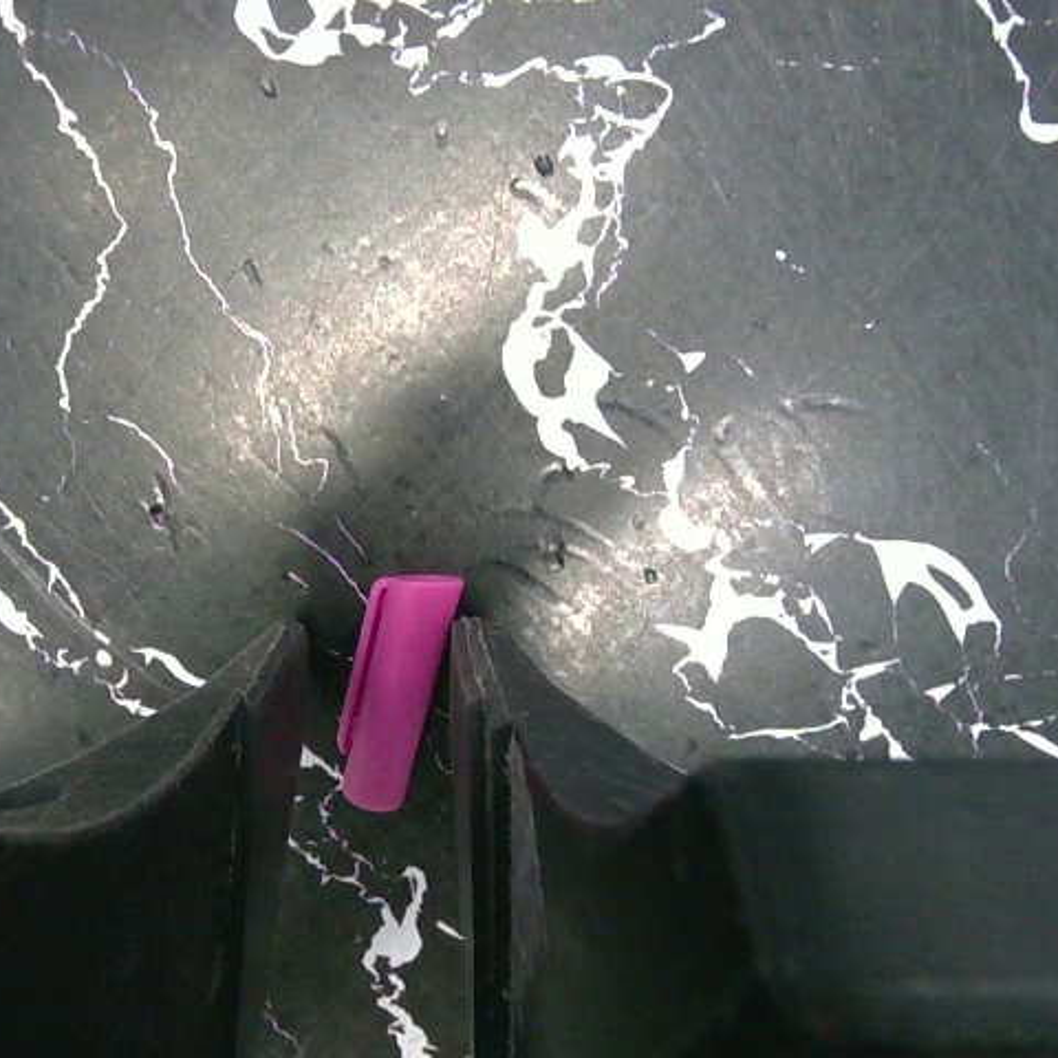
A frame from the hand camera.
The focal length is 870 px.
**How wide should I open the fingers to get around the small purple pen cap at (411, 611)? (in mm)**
13 mm

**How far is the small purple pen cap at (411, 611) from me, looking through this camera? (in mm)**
142 mm

